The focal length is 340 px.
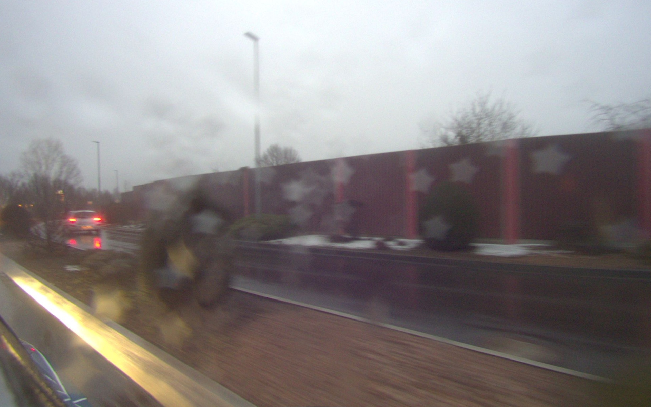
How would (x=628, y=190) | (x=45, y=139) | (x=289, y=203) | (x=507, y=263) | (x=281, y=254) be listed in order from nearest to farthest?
(x=507, y=263)
(x=628, y=190)
(x=45, y=139)
(x=281, y=254)
(x=289, y=203)

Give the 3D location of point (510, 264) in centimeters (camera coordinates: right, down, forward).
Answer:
(412, 131, 734)

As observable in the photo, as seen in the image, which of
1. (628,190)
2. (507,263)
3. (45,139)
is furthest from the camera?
(45,139)

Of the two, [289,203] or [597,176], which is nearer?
[597,176]

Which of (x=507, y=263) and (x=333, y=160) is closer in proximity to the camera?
(x=507, y=263)

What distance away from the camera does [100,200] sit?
3383 cm

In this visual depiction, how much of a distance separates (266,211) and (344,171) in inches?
194

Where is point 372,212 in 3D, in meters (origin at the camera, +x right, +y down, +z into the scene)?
(1.89, 0.35, 12.30)

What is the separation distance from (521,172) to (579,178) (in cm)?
134

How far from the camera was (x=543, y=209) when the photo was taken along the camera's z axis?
9.24 m

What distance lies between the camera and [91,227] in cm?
2021

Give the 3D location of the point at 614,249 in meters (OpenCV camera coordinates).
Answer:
(6.42, 0.99, 7.38)

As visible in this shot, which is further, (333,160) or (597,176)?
(333,160)

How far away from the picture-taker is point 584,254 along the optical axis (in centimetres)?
725

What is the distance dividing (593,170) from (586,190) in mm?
543

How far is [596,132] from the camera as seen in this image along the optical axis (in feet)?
28.7

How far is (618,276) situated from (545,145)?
13.5ft

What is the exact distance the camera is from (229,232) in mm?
4520

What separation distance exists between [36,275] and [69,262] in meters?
1.47

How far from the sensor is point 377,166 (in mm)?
12161

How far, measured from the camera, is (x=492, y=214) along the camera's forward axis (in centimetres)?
987

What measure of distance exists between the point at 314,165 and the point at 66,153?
8302 millimetres

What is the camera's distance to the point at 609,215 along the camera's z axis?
815cm
